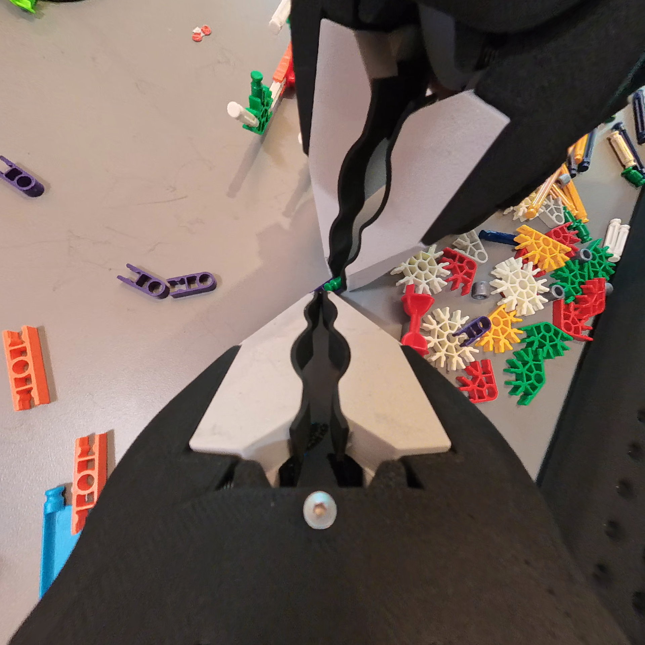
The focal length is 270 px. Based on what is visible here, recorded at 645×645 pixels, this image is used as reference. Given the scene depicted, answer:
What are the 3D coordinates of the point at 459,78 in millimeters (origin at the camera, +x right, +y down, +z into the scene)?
(43, -76, 84)

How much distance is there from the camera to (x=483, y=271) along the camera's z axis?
0.18 meters

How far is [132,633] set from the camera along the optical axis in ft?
0.12

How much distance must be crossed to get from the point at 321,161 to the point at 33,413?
0.17 m

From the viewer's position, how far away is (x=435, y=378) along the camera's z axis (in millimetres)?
82

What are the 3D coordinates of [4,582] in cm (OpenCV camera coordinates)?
(-13.1, 10.7, 11.1)

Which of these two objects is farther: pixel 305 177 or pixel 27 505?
pixel 305 177

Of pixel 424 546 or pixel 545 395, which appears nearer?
pixel 424 546

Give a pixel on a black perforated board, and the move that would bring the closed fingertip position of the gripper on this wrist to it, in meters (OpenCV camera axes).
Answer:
[610,454], offset (0.157, 0.087, -0.004)

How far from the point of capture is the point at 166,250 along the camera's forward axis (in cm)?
15.1

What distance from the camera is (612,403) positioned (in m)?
0.16

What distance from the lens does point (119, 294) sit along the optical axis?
14.2 centimetres

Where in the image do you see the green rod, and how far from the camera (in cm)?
(332, 283), 15.3 cm

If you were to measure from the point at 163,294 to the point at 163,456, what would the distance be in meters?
0.10

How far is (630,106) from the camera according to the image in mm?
244

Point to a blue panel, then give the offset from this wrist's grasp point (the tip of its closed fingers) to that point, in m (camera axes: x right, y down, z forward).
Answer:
(55, 530), offset (-0.114, 0.105, -0.036)

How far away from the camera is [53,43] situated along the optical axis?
0.540 feet

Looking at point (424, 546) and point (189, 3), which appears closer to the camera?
point (424, 546)

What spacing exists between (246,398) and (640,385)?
224 mm

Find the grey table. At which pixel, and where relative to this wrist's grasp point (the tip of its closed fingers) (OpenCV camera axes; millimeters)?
[139,174], offset (-106, -70, 5)

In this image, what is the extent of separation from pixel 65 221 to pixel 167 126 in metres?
0.08
